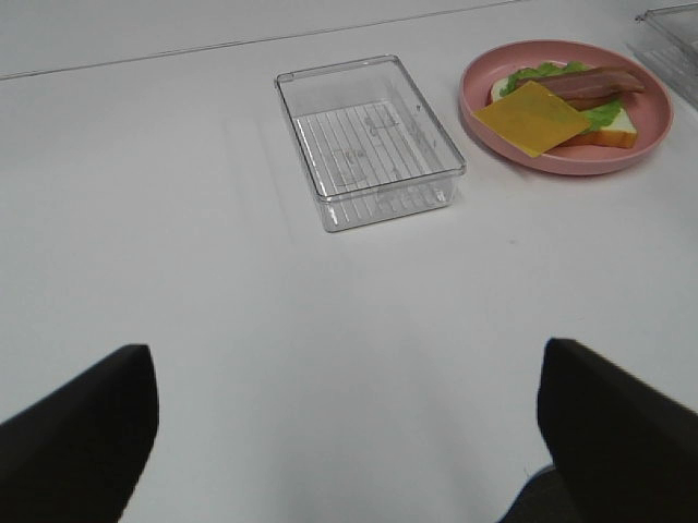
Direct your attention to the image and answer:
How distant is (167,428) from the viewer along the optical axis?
362 millimetres

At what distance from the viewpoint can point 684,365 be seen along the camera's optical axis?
38.8cm

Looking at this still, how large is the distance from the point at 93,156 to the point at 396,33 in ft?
1.306

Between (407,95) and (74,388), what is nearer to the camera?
(74,388)

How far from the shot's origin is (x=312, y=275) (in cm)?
44.5

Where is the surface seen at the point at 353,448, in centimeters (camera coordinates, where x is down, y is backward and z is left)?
(13.7, -35.2, -0.4)

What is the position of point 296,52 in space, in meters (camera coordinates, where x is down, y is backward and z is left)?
(-0.229, -0.669, 0.063)

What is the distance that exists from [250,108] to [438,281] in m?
0.300

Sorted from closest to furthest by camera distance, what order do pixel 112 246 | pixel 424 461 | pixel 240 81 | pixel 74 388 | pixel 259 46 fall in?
1. pixel 74 388
2. pixel 424 461
3. pixel 112 246
4. pixel 240 81
5. pixel 259 46

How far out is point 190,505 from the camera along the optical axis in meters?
0.331

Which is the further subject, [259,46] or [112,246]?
[259,46]

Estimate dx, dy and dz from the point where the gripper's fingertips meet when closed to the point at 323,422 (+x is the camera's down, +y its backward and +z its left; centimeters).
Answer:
(9.3, -24.3, 1.6)

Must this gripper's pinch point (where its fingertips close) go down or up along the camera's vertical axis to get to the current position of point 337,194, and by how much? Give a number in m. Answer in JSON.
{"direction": "up", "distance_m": 0.067}

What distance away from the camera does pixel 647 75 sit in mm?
569

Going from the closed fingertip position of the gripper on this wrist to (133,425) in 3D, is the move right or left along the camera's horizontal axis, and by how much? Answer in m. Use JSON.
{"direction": "left", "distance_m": 0.042}

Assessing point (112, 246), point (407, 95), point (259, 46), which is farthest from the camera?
point (259, 46)

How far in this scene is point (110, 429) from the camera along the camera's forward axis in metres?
0.099

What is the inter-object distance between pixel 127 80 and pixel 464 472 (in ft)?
1.813

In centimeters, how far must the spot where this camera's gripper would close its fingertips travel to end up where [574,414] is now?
4.7

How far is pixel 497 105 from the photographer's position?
0.541m

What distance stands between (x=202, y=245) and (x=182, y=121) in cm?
18.2

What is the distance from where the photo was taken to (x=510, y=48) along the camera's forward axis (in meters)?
0.620

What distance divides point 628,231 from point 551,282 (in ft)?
0.317

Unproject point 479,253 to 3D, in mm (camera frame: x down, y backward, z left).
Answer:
(13, -459, -113)

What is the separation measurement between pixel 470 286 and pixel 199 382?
0.221 m

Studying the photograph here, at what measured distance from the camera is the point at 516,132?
522 millimetres

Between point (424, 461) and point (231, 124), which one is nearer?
point (424, 461)
